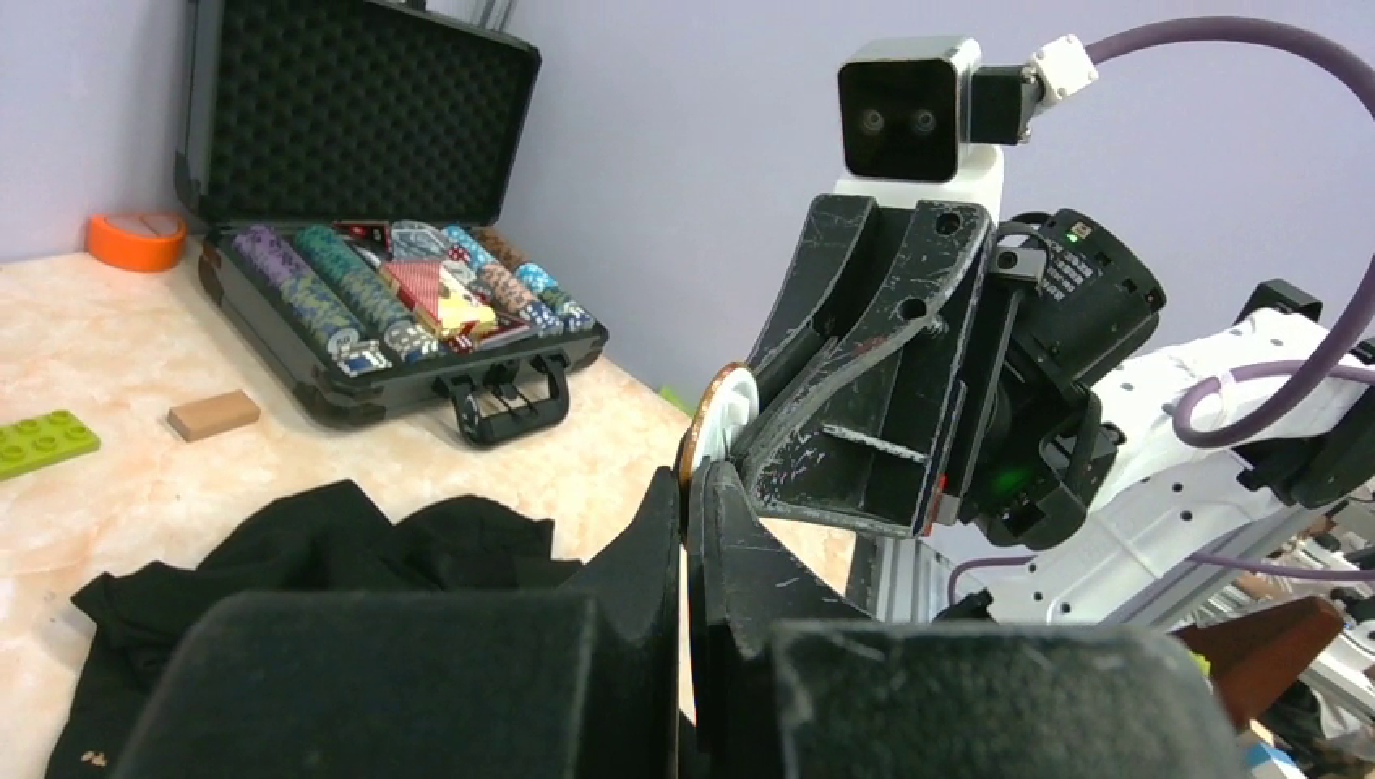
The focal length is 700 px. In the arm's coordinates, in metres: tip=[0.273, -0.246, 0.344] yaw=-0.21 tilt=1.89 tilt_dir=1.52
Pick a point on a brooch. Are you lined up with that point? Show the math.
Brooch: pixel (722, 422)
Where the gripper would land if it went straight down: below the picture
Gap right in the picture ≈ 0.003 m
Gap up in the picture ≈ 0.017 m
Picture right, in the arm's axes = (cos(yaw), sin(yaw)) = (cos(-0.21), sin(-0.21)) = (0.978, -0.208)
Picture up, in the arm's axes = (-sin(yaw), cos(yaw)) = (0.208, 0.978)
Move = gap right · picture right + gap up · picture up = 0.003 · (0.978, -0.208) + 0.017 · (0.208, 0.978) = (0.006, 0.016) m
Target = tip + move = (0.273, -0.246) + (0.006, 0.016) = (0.279, -0.230) m
Distance to move = √(0.006² + 0.016²) = 0.017 m
Lined up (within 0.02 m)? 0.017 < 0.02, so yes
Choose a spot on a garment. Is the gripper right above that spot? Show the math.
Garment: pixel (325, 544)
Where the gripper would land if it went straight down: below the picture
Gap right in the picture ≈ -0.111 m
Gap up in the picture ≈ 0.188 m
Picture right, in the arm's axes = (cos(yaw), sin(yaw)) = (cos(-0.21), sin(-0.21)) = (0.978, -0.208)
Picture up, in the arm's axes = (-sin(yaw), cos(yaw)) = (0.208, 0.978)
Move = gap right · picture right + gap up · picture up = -0.111 · (0.978, -0.208) + 0.188 · (0.208, 0.978) = (-0.069, 0.207) m
Target = tip + move = (0.273, -0.246) + (-0.069, 0.207) = (0.204, -0.039) m
Distance to move = √((-0.069)² + 0.207²) = 0.218 m
Lined up (within 0.02 m)? 0.218 ≥ 0.02, so no
